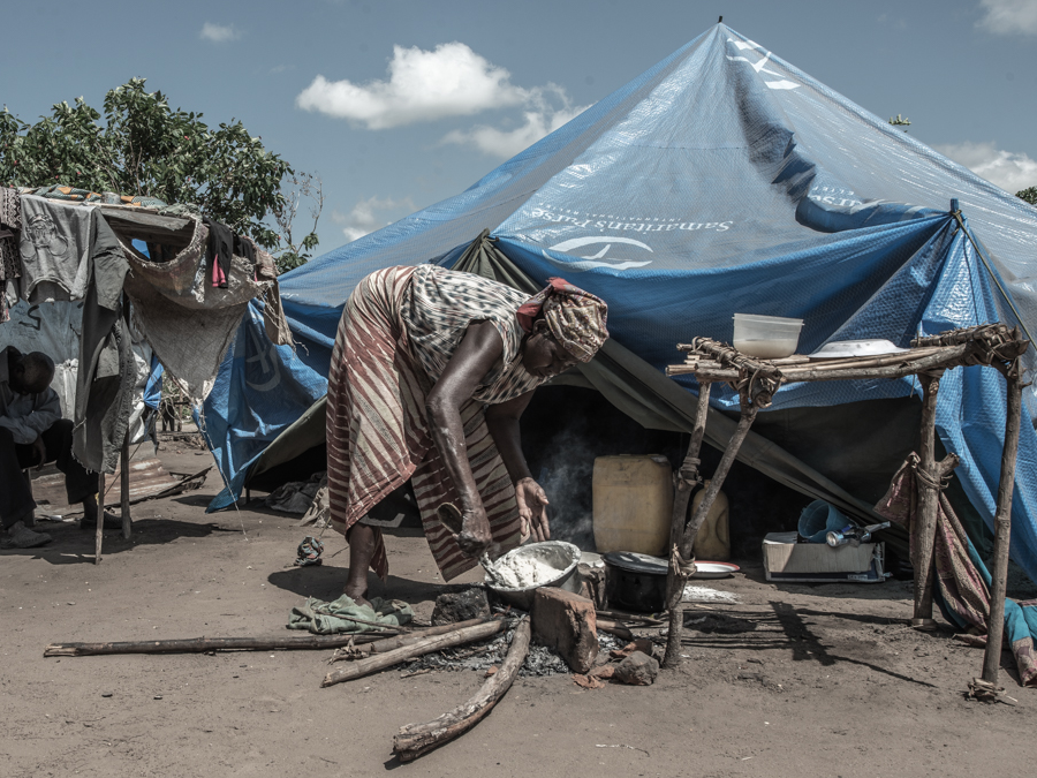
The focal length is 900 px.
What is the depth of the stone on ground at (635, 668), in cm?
294.3
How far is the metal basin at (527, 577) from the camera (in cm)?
350.0
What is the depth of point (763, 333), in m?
3.363
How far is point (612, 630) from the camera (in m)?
3.391
